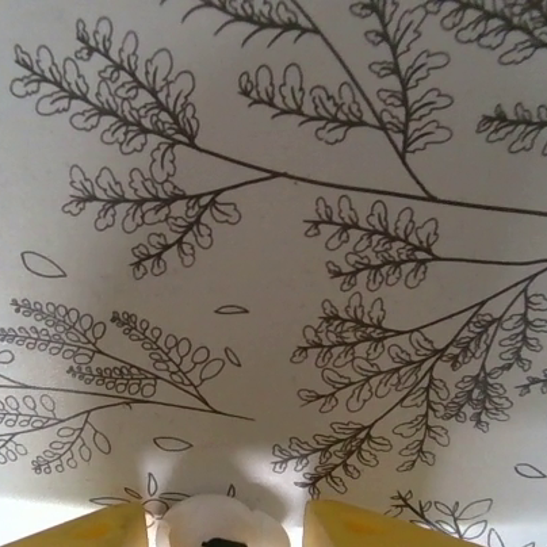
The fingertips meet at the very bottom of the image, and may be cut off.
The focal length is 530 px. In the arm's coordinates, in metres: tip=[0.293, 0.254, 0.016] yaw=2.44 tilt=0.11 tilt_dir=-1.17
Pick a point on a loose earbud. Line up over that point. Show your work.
Loose earbud: pixel (222, 539)
Spot straight below the gripper: (225, 525)
Offset right in the image ≈ 0.000 m
Offset up in the image ≈ 0.001 m
Image right, in the arm's axes = (cos(yaw), sin(yaw)) = (cos(2.44), sin(2.44)) = (-0.764, 0.645)
Image up, in the arm's axes = (-sin(yaw), cos(yaw)) = (-0.645, -0.764)
Move = offset right · image right + offset up · image up = 0.000 · (-0.764, 0.645) + 0.001 · (-0.645, -0.764) = (-0.001, -0.001) m
Goal = tip + move = (0.293, 0.254) + (-0.001, -0.001) = (0.292, 0.253) m
Distance to move = √((-0.001)² + (-0.001)²) = 0.001 m
Lined up before the move (within 0.02 m)? 0.001 < 0.02, so yes
